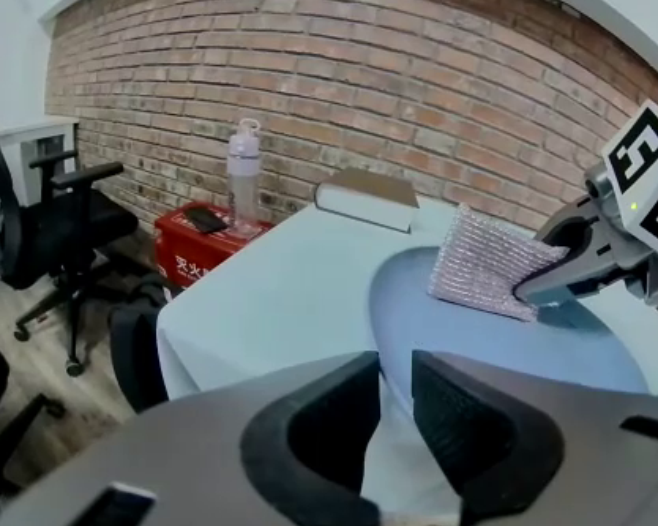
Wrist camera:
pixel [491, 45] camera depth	15 in
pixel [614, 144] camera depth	3 in
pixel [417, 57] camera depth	18 in
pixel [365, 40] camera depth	19 in
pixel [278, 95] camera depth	24 in
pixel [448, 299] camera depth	8 in
